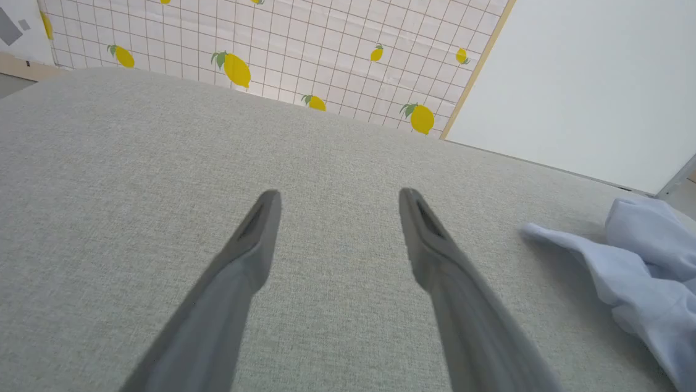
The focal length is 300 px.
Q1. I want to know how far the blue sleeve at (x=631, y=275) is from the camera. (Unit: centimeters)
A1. Looks like 24.2 cm.

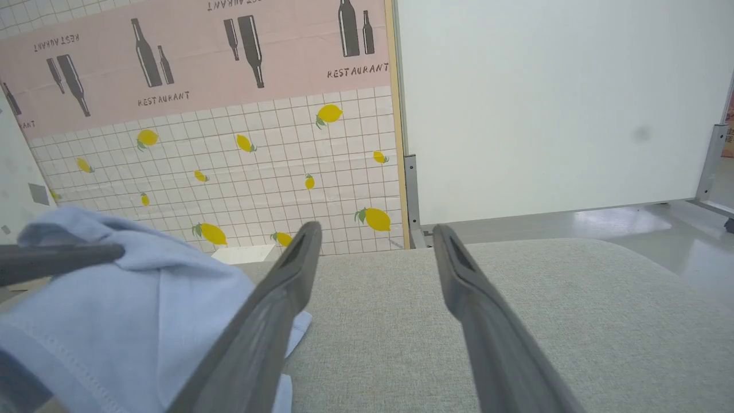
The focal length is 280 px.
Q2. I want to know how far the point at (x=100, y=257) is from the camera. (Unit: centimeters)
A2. Looks like 16.3 cm.

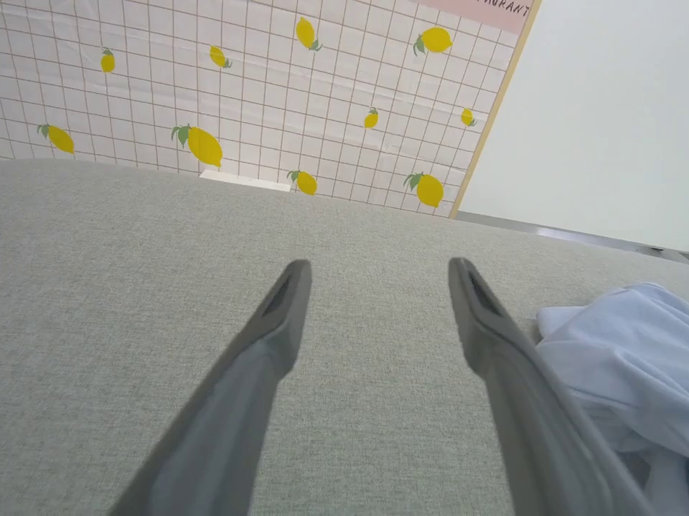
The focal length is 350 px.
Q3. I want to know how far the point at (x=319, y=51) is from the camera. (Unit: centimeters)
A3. Looks like 75.0 cm.

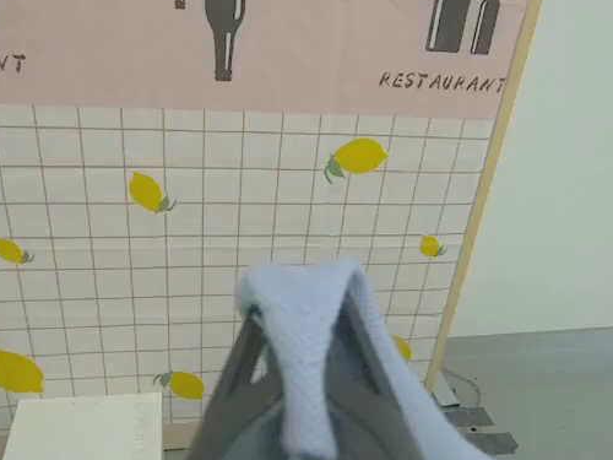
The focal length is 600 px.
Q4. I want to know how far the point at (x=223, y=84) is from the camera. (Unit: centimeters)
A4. Looks like 72.0 cm.

